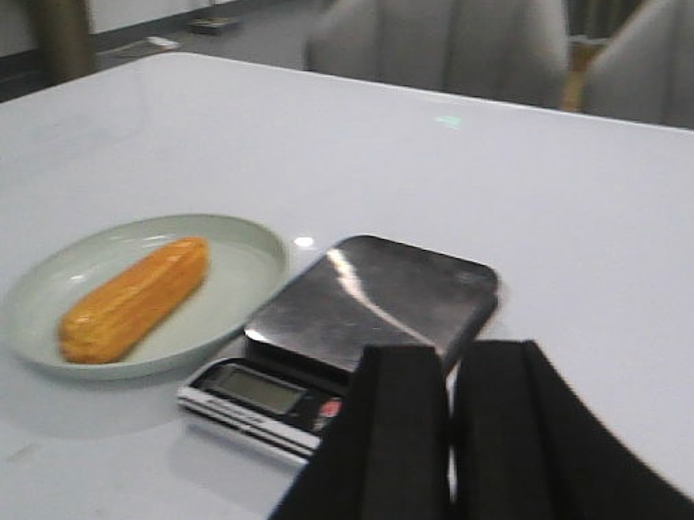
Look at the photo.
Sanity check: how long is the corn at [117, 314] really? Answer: 130mm
